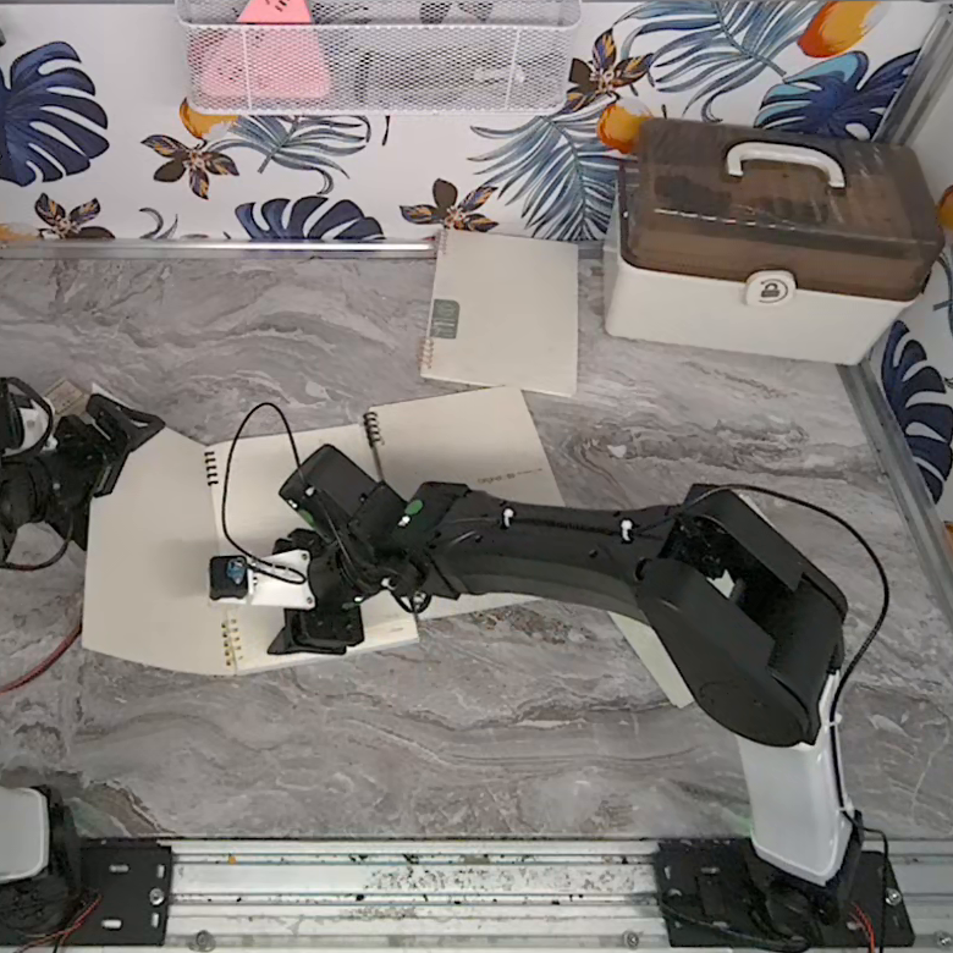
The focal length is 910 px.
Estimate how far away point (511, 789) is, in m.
0.817
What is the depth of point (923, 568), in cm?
96.8
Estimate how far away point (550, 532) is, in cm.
59.5
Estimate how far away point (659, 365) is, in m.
1.124
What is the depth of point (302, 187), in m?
1.207
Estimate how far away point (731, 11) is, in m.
0.999
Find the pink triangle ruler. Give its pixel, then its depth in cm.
(275, 54), 88.7 cm
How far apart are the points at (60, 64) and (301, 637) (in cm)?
70.0
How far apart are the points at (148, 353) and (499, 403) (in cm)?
43.4
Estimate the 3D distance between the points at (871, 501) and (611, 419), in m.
0.287
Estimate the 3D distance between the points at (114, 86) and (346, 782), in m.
0.798
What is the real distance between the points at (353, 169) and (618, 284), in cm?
36.6
